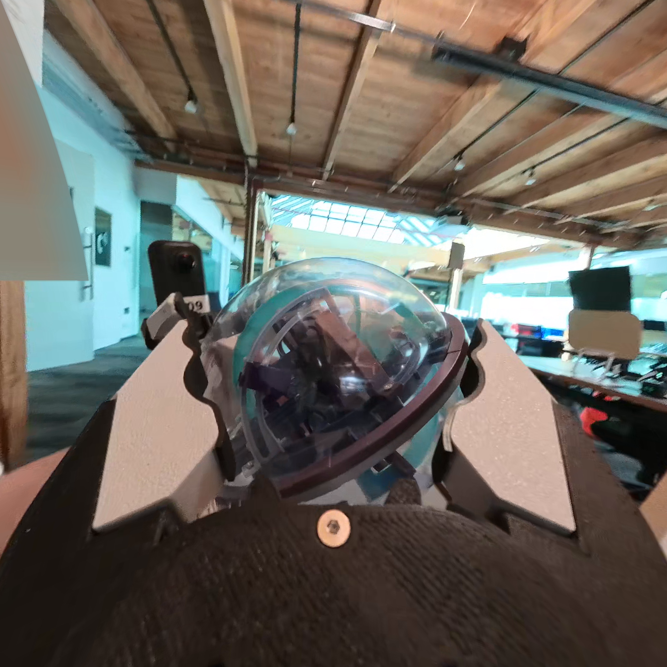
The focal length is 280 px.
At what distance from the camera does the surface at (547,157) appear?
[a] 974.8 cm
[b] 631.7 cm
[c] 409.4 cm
[c]
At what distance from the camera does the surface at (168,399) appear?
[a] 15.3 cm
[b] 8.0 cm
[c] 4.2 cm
[b]
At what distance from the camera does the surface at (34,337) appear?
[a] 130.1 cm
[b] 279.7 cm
[b]
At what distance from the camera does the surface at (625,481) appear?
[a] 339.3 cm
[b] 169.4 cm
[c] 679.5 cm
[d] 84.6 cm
[b]
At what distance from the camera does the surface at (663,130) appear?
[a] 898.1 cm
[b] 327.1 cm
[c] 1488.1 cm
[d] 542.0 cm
[b]
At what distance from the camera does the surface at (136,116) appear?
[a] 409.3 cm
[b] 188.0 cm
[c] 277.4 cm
[a]
